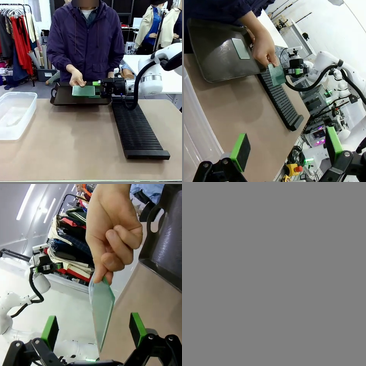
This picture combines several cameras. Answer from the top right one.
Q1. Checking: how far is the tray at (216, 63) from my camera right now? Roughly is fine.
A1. Around 52 centimeters

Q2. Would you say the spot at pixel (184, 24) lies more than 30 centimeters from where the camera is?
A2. Yes

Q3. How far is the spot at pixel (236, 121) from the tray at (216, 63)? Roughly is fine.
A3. Around 24 centimeters

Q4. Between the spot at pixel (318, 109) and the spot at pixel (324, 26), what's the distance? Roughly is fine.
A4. Around 257 centimeters

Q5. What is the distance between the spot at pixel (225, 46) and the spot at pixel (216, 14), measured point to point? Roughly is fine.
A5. Around 15 centimeters

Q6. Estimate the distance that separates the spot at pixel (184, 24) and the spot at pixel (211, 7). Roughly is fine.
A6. Around 14 centimeters

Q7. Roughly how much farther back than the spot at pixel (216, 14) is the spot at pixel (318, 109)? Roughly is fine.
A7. Around 205 centimeters

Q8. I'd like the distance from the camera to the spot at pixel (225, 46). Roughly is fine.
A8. Around 59 centimeters

